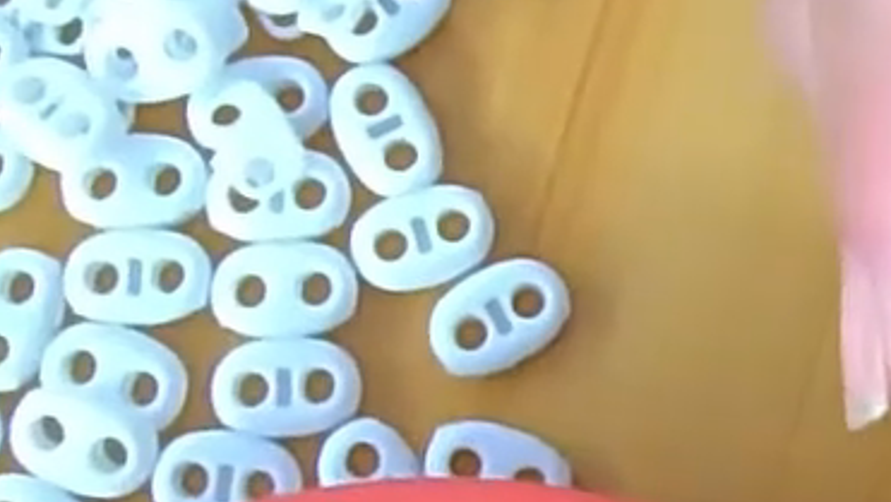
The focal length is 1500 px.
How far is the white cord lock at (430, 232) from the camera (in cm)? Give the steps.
Endpoints: (350, 236), (494, 236)
True span ≈ 2.3 cm
Apparent span = 494 - 350 = 144 px
Depth = focal length · true span / apparent span = 1500 · 2.3 / 144 = 24.0 cm
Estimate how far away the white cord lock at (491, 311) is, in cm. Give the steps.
Endpoints: (430, 316), (569, 316)
True span ≈ 2.2 cm
Apparent span = 569 - 430 = 139 px
Depth = focal length · true span / apparent span = 1500 · 2.2 / 139 = 23.7 cm
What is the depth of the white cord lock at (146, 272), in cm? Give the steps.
Endpoints: (62, 278), (211, 278)
True span ≈ 2.3 cm
Apparent span = 211 - 62 = 149 px
Depth = focal length · true span / apparent span = 1500 · 2.3 / 149 = 23.2 cm
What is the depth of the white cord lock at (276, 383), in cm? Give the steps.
Endpoints: (209, 392), (362, 387)
True span ≈ 2.3 cm
Apparent span = √((362 - 209)² + (392 - 387)²) = 153 px
Depth = focal length · true span / apparent span = 1500 · 2.3 / 153 = 22.5 cm
